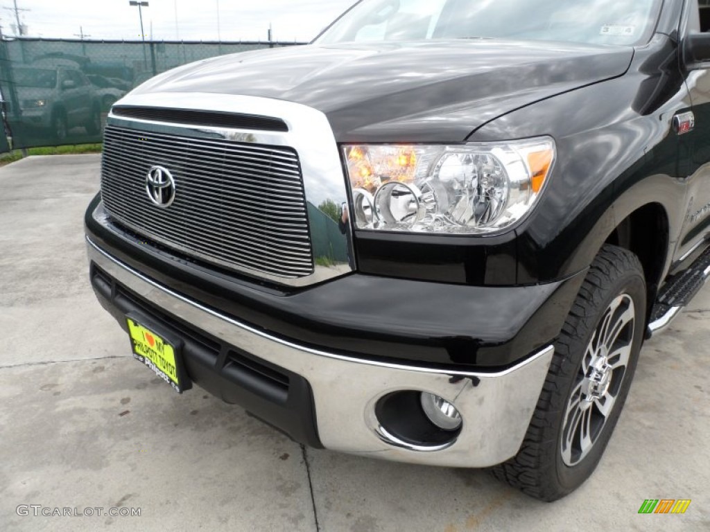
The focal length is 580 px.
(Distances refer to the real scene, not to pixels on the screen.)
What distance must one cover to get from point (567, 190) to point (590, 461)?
1.05 m

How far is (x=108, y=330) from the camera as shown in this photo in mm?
3236

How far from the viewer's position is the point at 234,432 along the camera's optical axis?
7.70ft

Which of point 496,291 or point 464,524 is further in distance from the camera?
point 464,524

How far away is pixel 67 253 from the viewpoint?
4570mm

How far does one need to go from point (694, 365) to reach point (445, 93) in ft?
6.79

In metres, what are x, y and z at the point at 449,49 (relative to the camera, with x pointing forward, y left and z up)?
(2.07, -0.34, 0.77)

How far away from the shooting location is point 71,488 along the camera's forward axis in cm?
204

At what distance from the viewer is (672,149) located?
6.43ft

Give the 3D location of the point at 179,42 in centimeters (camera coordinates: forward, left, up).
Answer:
(1128, 341, 435)

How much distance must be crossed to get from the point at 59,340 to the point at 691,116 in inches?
124

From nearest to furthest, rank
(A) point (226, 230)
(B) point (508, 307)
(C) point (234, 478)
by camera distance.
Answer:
(B) point (508, 307) → (A) point (226, 230) → (C) point (234, 478)

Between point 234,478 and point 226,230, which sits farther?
point 234,478

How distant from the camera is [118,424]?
240 centimetres

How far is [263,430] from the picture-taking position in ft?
7.73

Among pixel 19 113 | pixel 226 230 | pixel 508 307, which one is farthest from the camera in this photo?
pixel 19 113

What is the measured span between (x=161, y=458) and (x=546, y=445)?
1.40 m

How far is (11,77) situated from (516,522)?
35.3 feet

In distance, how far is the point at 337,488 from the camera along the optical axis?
2.04 m

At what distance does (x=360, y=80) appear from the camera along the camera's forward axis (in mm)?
1729

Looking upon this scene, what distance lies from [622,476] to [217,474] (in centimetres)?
146

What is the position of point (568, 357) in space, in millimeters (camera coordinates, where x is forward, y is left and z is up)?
(1575, -581, -248)

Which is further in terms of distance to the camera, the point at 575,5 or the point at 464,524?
the point at 575,5
